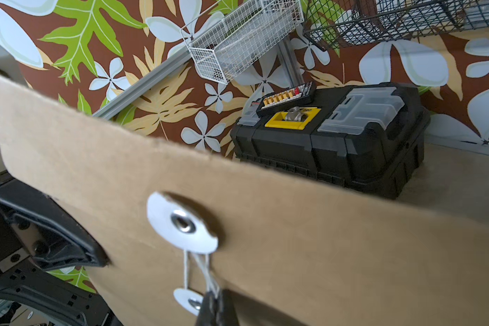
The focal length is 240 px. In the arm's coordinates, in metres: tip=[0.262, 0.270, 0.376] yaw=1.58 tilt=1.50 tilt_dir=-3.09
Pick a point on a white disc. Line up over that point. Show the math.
White disc: pixel (174, 220)
Going straight down, the gripper lands at: (215, 304)
Gap right in the picture ≈ 0.006 m, after correcting for the viewing angle (in raw pixels, the point is left of the landing spot)
Gap up in the picture ≈ 0.005 m
Picture right, in the arm's axes = (cos(yaw), sin(yaw)) = (cos(1.58), sin(1.58)) = (-0.009, 1.000)
Picture up, in the arm's axes = (-sin(yaw), cos(yaw)) = (-1.000, -0.009)
Move = gap right · picture right + gap up · picture up = 0.006 · (-0.009, 1.000) + 0.005 · (-1.000, -0.009) = (-0.005, 0.006) m
Goal = tip + move = (0.262, 0.270) + (-0.005, 0.006) = (0.257, 0.276) m
Length of the move = √((-0.005)² + 0.006²) = 0.008 m
Lined up before moving (within 0.02 m)? 0.008 < 0.02, so yes
